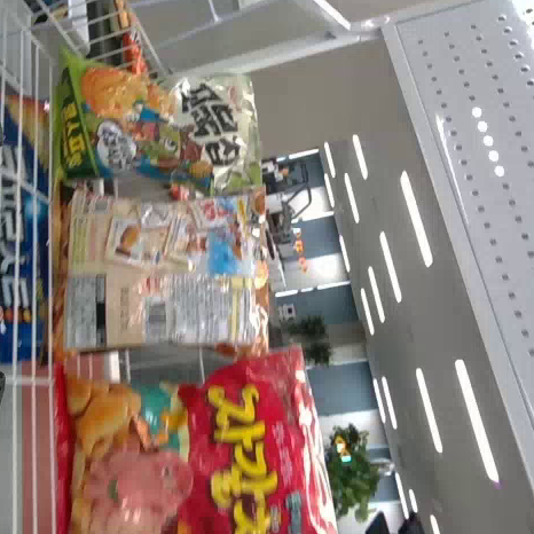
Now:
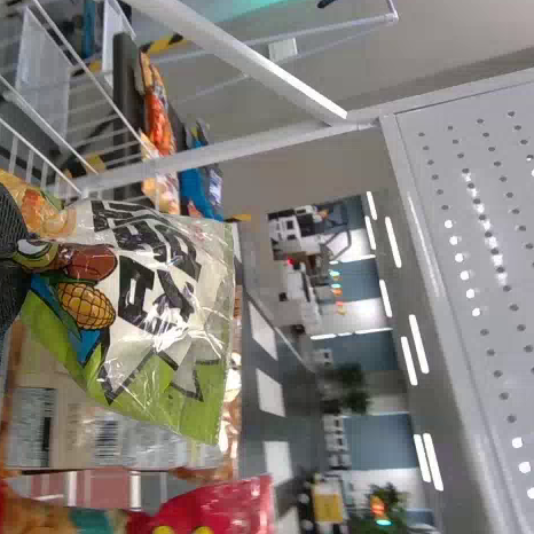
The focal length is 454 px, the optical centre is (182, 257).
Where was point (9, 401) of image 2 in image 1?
[62, 291]
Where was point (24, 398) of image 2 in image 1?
[77, 285]
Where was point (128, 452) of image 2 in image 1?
[177, 330]
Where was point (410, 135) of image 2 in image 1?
[410, 43]
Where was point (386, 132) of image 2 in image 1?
[388, 40]
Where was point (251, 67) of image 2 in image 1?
out of view
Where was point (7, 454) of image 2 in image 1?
[65, 337]
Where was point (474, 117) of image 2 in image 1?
[468, 24]
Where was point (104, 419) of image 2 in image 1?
[153, 301]
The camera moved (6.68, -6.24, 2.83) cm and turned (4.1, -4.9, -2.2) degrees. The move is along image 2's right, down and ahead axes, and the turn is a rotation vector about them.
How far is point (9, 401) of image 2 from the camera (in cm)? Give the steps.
Same point in image 1: (62, 291)
Lens distortion: small
With the camera's turn undone = (62, 291) rotated by (-4.1, 4.9, 2.2) degrees = (100, 319)
Shift in x = 100 − 9 = 91 px
Pixels from centre = 100 − 182 = -82 px
Depth = (focal length × move right − pixels from centre × move ahead) ÷ shift = (454 × 6.68 − (-82) × 2.83) ÷ 91 = (3032.72 − (-232.06)) ÷ 91 = 3264.78 ÷ 91 = 35.9 cm
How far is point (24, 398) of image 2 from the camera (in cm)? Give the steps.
Same point in image 1: (77, 285)
Lens distortion: small
With the camera's turn undone = (77, 285) rotated by (-4.1, 4.9, 2.2) degrees = (115, 314)
Shift in x = 115 − 24 = 91 px
Pixels from centre = 115 − 182 = -67 px
Depth = (focal length × move right − pixels from centre × move ahead) ÷ shift = (454 × 6.68 − (-67) × 2.83) ÷ 91 = (3032.72 − (-189.61)) ÷ 91 = 3222.33 ÷ 91 = 35.4 cm
